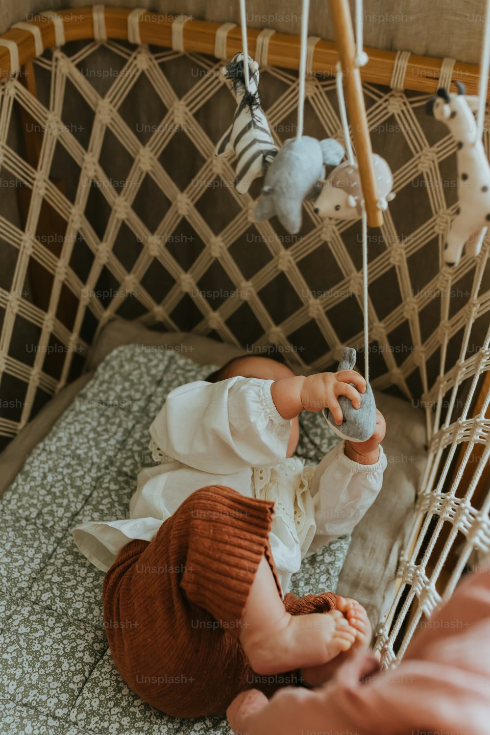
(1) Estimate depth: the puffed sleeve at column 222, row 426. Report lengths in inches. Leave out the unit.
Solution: 36.3
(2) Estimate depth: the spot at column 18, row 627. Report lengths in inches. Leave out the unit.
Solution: 37.3
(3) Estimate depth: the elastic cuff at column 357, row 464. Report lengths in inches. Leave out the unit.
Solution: 37.1
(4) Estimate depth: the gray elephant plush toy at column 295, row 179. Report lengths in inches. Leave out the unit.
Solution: 27.9
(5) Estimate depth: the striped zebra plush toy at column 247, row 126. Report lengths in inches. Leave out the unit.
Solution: 30.6
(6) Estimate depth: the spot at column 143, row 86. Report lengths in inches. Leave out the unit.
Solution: 45.7
